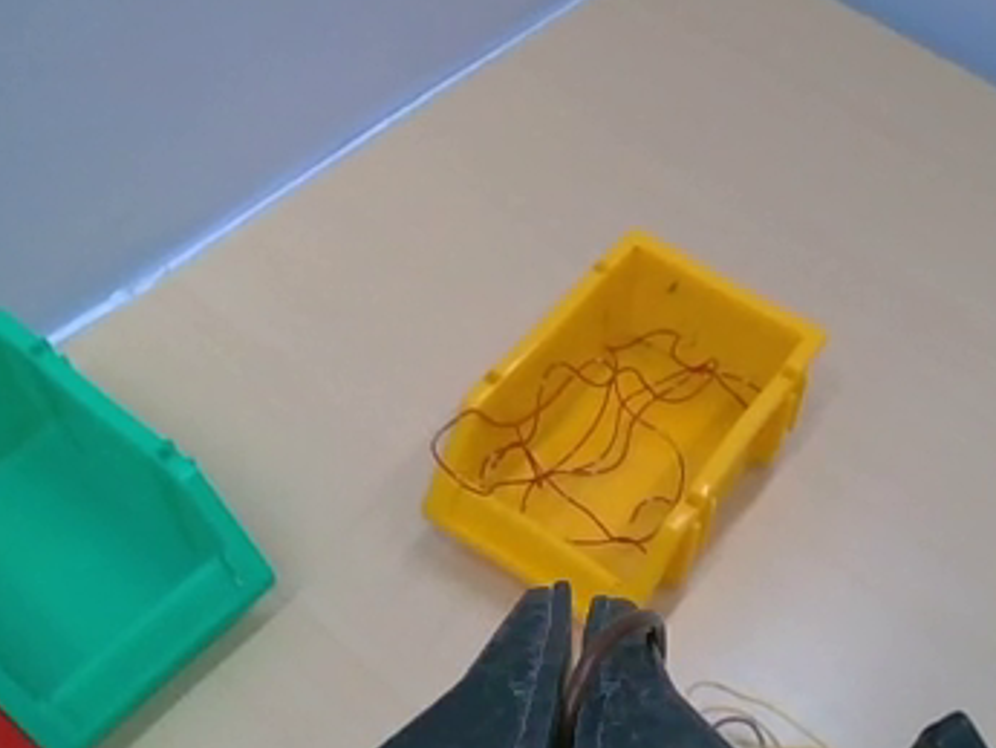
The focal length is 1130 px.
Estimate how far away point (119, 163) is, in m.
0.592
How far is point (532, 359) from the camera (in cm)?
54.5
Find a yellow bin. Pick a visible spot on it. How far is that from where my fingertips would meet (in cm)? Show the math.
Where the fingertips would meet: at (581, 613), depth ≈ 14.9 cm
Yellow bin: at (590, 460), depth ≈ 59.8 cm
Forward = object depth − fingertip depth = 59.8 − 14.9 = 44.9 cm
Right of the fingertips ≈ -1.3 cm
Down from the fingertips ≈ -3.2 cm
Straight-line distance = √(forward² + right² + down²) = √(44.9² + (-1.3)² + (-3.2)²) = 45.0 cm
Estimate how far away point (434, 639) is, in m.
0.542
